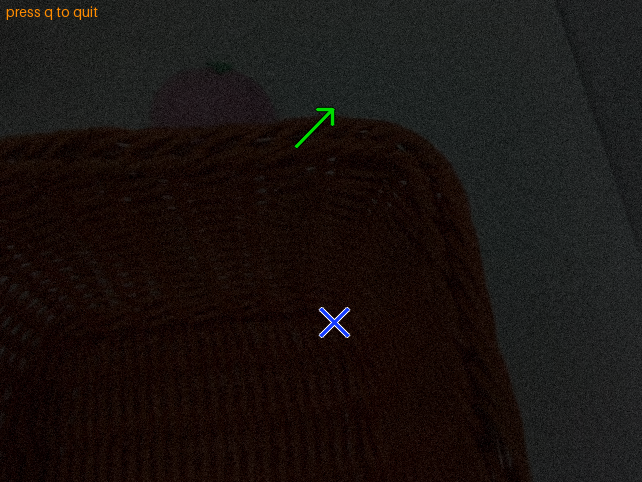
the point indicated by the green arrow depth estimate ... 40 cm
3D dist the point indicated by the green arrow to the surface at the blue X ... 15 cm
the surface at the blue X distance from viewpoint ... 32 cm
